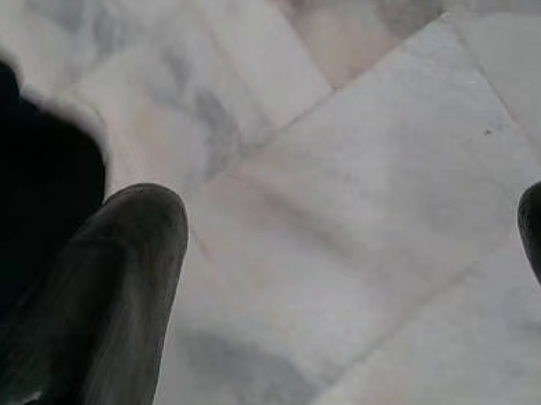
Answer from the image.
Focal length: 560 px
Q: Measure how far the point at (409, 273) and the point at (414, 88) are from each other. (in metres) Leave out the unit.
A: 0.285
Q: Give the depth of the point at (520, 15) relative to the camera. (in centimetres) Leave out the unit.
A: 88.7
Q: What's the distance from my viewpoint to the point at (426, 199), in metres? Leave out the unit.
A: 0.785
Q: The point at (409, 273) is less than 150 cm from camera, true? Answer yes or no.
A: Yes
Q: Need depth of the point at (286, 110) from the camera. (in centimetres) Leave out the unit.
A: 84.1
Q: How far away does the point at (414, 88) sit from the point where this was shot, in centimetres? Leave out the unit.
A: 84.7
